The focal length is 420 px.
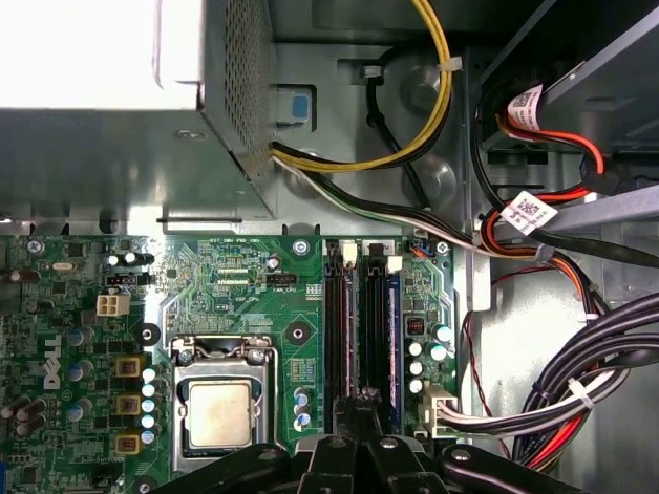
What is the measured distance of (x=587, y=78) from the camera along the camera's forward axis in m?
0.141

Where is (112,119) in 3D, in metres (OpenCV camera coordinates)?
(-0.040, -0.023, 0.076)

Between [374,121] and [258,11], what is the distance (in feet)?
0.309

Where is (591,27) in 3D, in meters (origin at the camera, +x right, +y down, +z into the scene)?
(0.087, -0.073, 0.138)

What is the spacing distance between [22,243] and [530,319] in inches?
10.69

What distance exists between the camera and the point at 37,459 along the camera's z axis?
0.199m

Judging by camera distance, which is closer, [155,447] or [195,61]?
[195,61]

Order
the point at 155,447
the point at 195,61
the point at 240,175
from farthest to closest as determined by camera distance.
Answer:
1. the point at 155,447
2. the point at 240,175
3. the point at 195,61

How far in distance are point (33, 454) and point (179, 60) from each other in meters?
0.220

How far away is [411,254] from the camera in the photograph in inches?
8.41

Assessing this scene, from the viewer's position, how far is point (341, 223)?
0.222 meters

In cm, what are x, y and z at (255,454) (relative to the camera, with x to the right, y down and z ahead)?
(-1.8, 5.2, 10.2)

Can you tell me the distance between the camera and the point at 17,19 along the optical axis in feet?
0.233

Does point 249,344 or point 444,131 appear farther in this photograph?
point 444,131

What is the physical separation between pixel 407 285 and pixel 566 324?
3.90 inches

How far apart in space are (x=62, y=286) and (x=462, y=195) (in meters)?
0.213

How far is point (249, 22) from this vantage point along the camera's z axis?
0.417ft

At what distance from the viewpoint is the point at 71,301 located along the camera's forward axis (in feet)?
0.674

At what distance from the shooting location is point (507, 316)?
231mm

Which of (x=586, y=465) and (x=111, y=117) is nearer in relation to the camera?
(x=111, y=117)

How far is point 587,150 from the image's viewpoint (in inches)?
5.79

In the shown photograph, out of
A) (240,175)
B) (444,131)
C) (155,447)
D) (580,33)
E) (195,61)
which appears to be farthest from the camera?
(444,131)

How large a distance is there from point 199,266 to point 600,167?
0.177m
